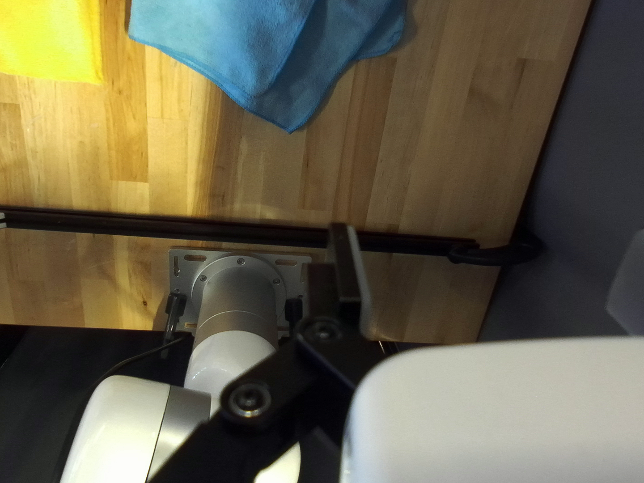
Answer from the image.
Measured in 3D, the distance from point x=495, y=109 to point x=530, y=310 is 9.8 in.
Point x=530, y=310 lies at roughly 23.9 in from the camera.
Seen from the camera, point x=557, y=337 lies at a depth of 21.8 in.
